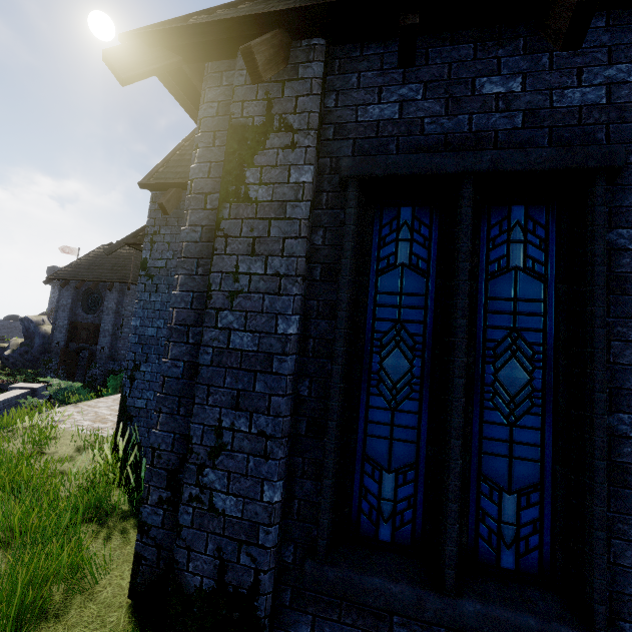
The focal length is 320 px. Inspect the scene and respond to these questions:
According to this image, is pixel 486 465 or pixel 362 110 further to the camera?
pixel 362 110

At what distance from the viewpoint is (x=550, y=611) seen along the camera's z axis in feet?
8.06

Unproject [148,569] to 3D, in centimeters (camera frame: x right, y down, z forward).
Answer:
(-168, 255, 323)

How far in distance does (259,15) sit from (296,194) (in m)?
1.76

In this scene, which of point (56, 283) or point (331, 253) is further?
point (56, 283)

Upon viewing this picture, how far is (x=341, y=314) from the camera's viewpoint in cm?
300

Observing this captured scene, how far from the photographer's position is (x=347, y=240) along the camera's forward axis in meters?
3.07

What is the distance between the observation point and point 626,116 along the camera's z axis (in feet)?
9.11

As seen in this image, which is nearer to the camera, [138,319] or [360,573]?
[360,573]

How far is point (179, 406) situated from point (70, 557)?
82.4 inches

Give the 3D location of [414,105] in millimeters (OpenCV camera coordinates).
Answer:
(980, -2103, 3201)

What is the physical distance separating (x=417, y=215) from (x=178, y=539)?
383 cm

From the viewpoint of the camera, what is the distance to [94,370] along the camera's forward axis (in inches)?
825

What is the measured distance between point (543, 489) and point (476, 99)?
11.7 feet

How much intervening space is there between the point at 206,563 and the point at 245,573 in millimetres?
383

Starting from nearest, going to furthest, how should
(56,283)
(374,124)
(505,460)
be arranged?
(505,460)
(374,124)
(56,283)

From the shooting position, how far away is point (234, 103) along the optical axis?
11.2 feet

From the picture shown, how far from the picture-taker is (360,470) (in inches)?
119

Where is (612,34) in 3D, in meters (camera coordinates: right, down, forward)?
(2.66, -2.52, 2.88)

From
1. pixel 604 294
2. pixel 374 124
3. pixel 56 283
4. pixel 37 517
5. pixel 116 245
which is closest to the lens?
pixel 604 294

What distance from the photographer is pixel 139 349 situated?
22.3 feet

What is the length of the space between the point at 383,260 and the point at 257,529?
273 cm

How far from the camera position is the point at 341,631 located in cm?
280
